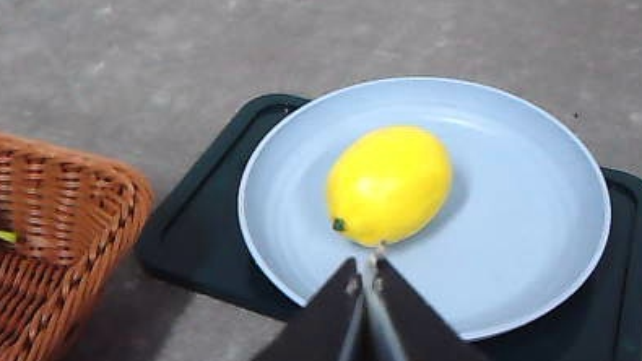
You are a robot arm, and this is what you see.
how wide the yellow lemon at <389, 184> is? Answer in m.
0.065 meters
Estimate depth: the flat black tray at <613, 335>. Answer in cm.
35.1 centimeters
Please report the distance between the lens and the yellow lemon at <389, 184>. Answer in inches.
14.2 inches
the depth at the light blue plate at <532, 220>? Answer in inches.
15.7 inches
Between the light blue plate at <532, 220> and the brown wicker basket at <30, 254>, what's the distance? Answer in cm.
26.9 centimeters
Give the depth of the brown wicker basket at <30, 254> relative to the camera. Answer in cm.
38.8 centimeters
